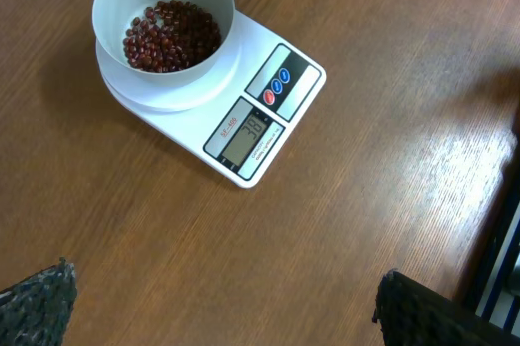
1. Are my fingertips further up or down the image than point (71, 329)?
up
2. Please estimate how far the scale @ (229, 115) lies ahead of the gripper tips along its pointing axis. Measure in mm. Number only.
240
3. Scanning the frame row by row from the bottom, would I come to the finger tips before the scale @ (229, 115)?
yes
